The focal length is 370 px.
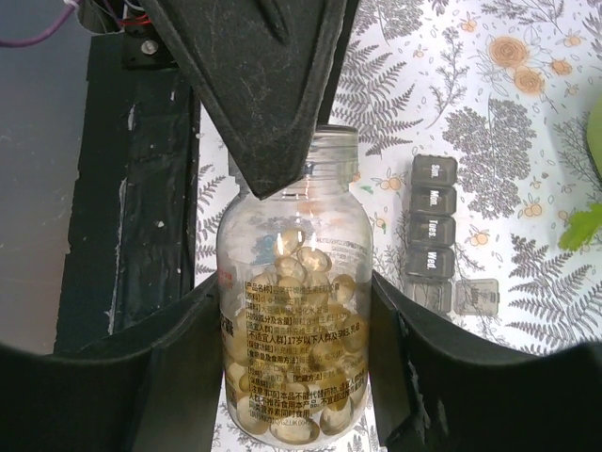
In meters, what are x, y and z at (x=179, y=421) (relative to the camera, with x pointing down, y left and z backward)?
(0.043, 0.028, -0.083)

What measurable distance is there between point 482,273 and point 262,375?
28.1 centimetres

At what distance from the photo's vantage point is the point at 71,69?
1.405 ft

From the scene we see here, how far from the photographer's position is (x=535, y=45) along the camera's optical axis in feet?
1.285

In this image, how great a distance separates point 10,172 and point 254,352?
427mm

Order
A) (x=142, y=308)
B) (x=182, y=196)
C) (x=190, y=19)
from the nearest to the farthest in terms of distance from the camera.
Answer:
(x=190, y=19) → (x=142, y=308) → (x=182, y=196)

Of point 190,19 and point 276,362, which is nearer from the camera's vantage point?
point 190,19

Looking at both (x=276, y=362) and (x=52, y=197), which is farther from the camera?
(x=52, y=197)

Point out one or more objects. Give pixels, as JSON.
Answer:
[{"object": "clear plastic bottle", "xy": [292, 377]}]

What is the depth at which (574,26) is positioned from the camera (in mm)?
395

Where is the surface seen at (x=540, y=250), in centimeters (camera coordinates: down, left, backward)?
(1.8, -21.6, -33.1)

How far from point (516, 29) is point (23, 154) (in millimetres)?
557

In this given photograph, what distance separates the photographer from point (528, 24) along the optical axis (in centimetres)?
40.0

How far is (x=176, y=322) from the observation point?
0.296 ft

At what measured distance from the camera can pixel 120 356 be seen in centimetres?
6.5

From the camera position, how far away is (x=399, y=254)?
1.113ft

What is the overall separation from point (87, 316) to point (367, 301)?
12.71 inches

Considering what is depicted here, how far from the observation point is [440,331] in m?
0.084
